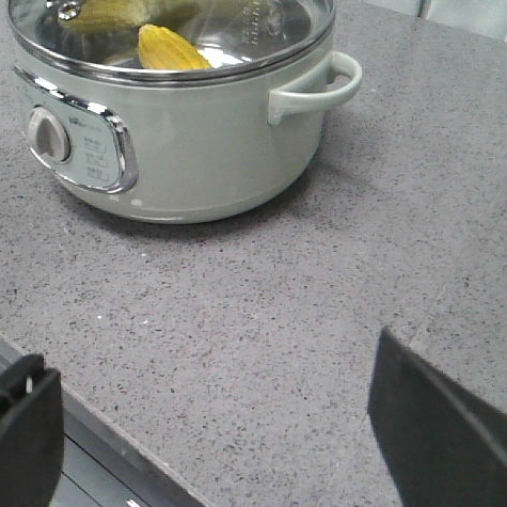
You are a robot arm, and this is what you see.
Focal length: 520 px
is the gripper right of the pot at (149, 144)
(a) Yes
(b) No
(a) Yes
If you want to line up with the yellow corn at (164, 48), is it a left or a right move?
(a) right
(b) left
(b) left
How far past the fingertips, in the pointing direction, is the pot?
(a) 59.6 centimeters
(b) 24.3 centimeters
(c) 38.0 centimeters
(b) 24.3 centimeters
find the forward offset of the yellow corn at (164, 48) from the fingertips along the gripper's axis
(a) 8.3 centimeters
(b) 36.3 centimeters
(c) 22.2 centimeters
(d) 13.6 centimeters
(b) 36.3 centimeters
